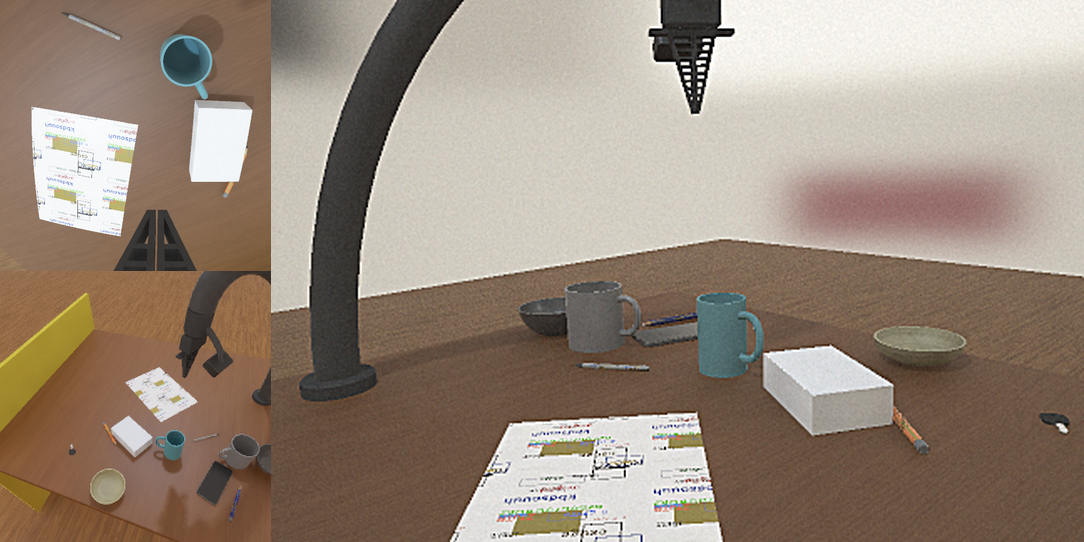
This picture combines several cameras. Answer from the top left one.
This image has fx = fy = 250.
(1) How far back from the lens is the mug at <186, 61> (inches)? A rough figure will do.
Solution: ~15 inches
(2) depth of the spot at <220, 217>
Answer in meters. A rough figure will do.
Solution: ~0.53 meters
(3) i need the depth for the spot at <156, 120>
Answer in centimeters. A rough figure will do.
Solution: ~44 centimeters
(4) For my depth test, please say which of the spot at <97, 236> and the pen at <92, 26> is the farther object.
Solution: the spot at <97, 236>
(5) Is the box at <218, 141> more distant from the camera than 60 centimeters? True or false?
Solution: false
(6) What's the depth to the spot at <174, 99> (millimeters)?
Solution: ~423 millimeters
